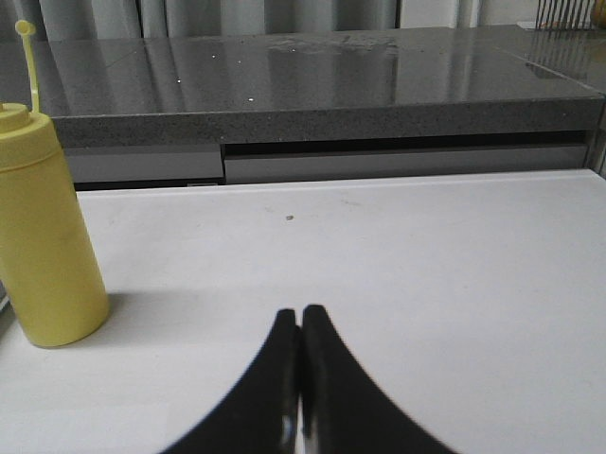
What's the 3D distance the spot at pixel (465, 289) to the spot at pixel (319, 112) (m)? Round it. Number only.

0.26

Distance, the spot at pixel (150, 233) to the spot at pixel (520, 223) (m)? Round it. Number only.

0.39

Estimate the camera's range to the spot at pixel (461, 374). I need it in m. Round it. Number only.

0.32

